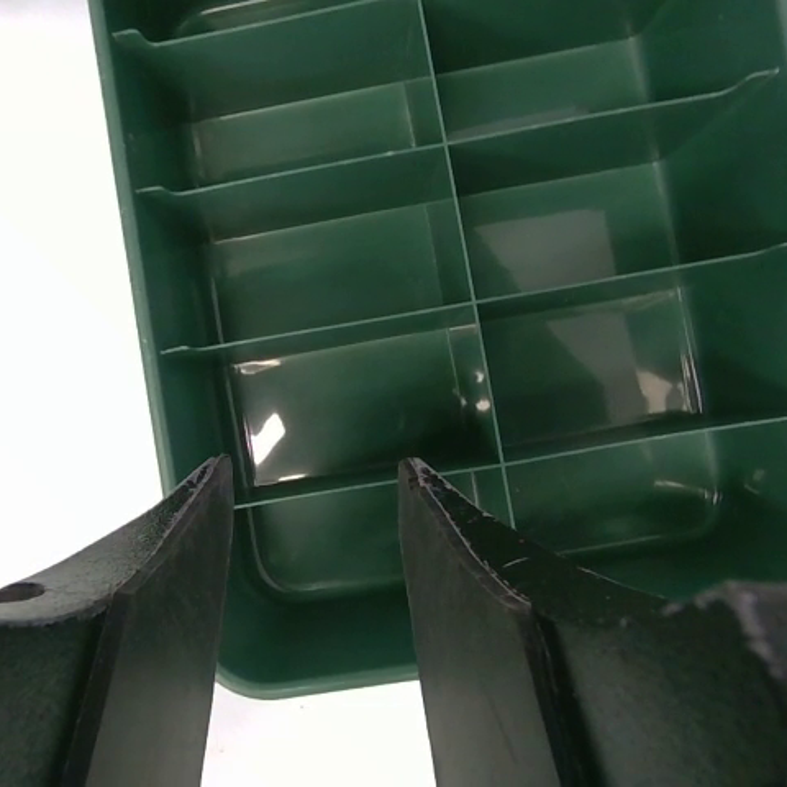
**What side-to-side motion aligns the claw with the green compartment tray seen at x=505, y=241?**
0.089 meters to the right

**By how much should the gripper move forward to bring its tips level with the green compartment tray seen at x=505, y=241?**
0.164 meters

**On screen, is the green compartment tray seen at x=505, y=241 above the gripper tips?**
yes

